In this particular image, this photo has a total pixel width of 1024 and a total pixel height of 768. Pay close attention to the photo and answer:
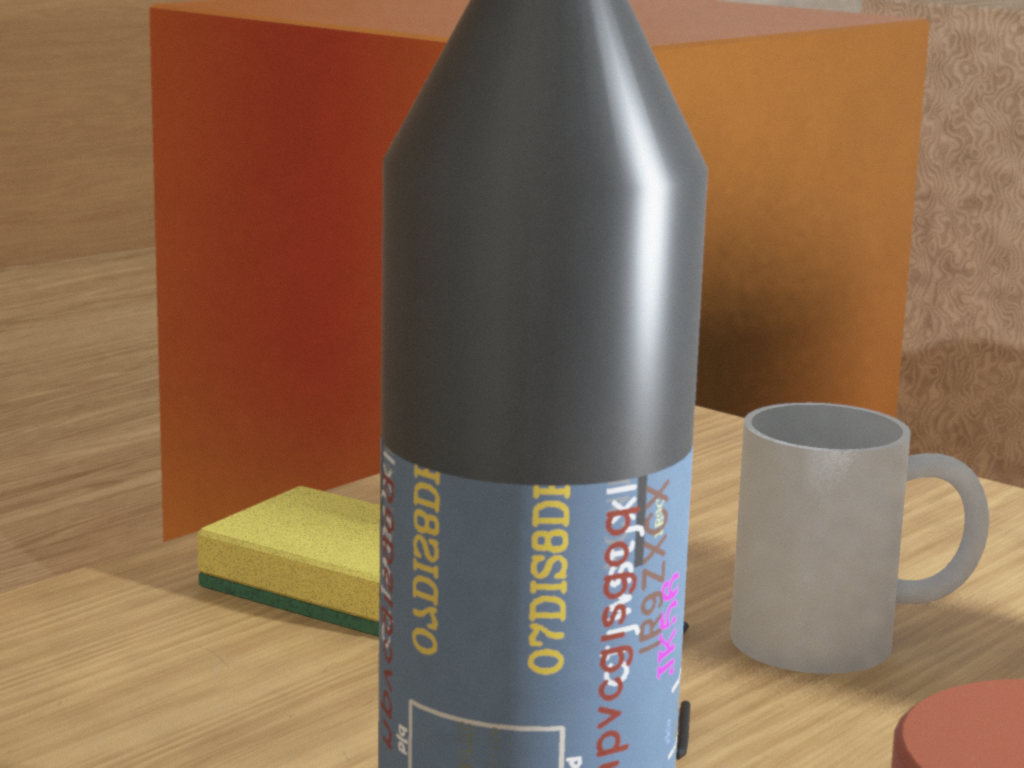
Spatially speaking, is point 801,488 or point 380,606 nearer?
point 380,606

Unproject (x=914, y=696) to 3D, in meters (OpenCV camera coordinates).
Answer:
(0.157, 0.122, 0.738)

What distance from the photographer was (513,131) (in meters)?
0.476

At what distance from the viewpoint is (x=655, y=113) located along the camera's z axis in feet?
1.604

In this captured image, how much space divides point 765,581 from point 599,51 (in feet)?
1.079

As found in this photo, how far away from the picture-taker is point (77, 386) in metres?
3.291

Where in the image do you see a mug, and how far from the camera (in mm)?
(834, 535), 740 mm

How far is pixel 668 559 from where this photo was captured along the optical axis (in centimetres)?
51.9

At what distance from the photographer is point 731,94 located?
181.9cm

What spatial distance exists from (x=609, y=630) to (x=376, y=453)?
1.408 metres

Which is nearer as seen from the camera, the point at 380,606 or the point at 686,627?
the point at 380,606

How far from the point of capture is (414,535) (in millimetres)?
512

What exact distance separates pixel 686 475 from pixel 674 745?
0.274 ft

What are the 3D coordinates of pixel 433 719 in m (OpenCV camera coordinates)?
(-0.022, 0.092, 0.521)

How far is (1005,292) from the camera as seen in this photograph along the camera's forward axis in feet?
9.004

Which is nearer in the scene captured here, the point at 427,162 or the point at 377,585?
the point at 427,162

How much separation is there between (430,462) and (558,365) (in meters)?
0.046

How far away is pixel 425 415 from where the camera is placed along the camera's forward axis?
50.0 centimetres
